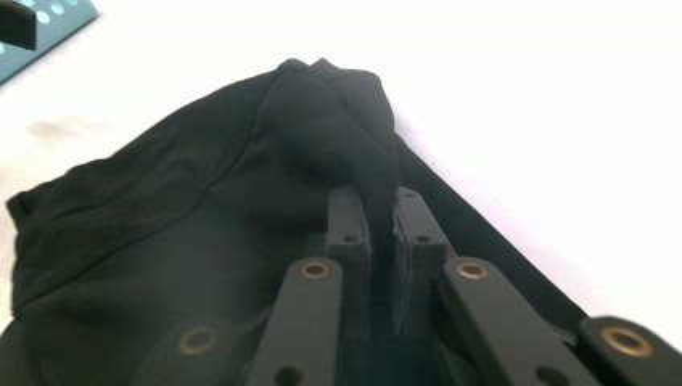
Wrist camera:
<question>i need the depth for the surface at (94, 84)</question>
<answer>27.3 centimeters.</answer>
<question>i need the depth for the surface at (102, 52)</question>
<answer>29.9 centimeters.</answer>
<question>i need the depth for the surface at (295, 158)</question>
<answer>16.7 centimeters.</answer>
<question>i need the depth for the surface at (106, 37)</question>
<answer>31.3 centimeters.</answer>
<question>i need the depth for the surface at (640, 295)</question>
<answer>12.0 centimeters.</answer>
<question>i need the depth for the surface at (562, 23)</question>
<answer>20.2 centimeters.</answer>
